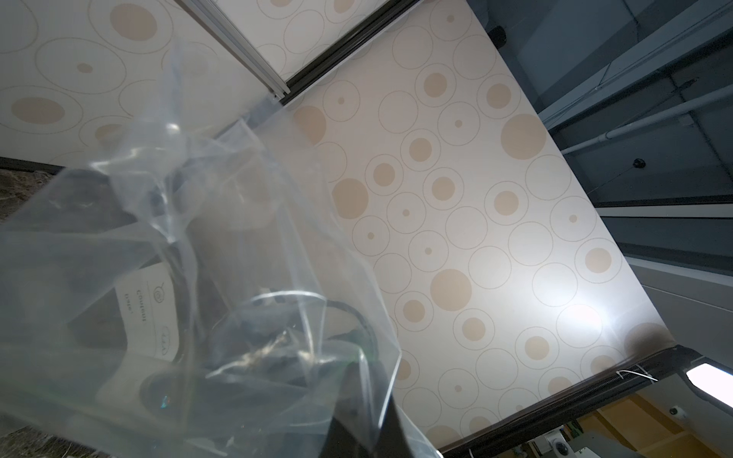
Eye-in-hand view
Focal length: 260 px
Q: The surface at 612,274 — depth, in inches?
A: 24.5 inches
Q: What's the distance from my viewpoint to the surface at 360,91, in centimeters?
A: 69.4 centimeters
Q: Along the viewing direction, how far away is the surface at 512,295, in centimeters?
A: 66.0 centimeters
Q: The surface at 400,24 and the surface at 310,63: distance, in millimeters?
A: 252 millimeters
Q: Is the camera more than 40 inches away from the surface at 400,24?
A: no
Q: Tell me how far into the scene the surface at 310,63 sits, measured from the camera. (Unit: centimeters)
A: 68.1 centimeters
